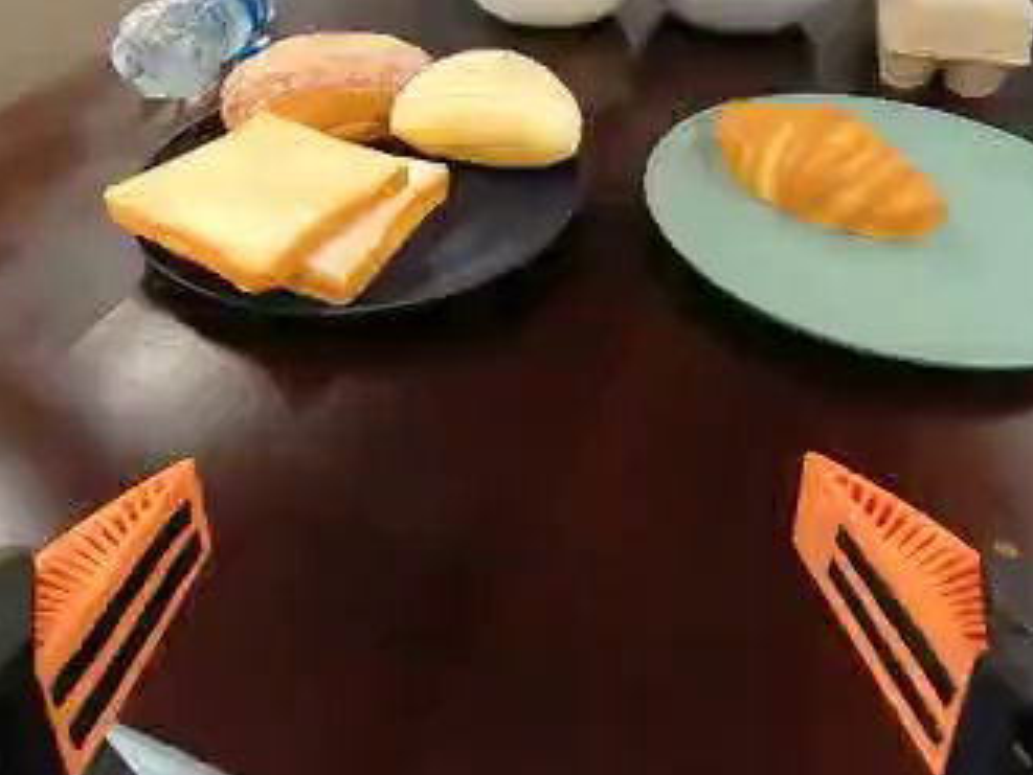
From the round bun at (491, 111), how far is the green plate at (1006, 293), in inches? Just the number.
11.1
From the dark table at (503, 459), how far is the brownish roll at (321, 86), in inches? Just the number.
10.7
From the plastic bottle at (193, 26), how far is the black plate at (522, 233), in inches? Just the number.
11.9
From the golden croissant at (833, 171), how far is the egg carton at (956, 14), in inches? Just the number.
8.6
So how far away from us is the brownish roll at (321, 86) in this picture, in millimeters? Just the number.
453
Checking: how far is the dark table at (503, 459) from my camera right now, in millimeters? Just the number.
298
